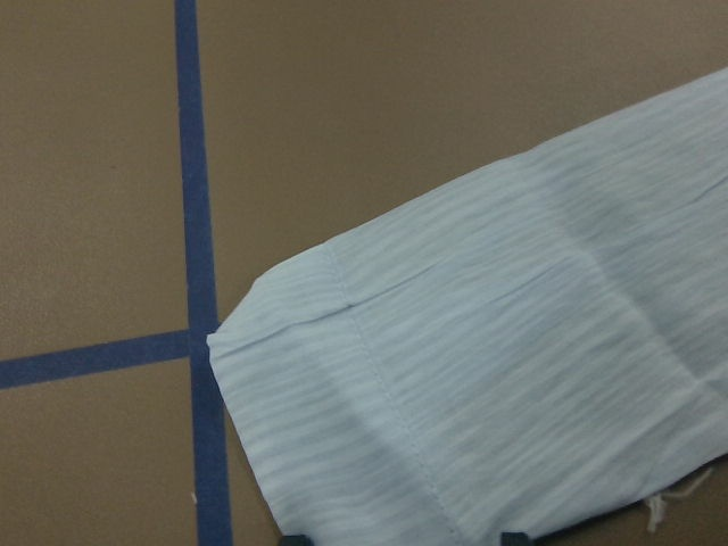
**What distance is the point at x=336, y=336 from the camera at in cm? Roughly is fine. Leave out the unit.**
18

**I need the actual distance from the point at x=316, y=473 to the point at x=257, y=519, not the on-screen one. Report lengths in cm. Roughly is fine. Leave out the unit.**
2

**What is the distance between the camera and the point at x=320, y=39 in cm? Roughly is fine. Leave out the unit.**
24

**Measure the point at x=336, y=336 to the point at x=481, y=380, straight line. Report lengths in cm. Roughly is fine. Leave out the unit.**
5

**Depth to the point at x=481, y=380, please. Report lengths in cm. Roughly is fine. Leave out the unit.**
17

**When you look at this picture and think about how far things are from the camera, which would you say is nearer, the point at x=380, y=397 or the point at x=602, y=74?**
point at x=380, y=397

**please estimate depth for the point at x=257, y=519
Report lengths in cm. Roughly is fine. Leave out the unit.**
15

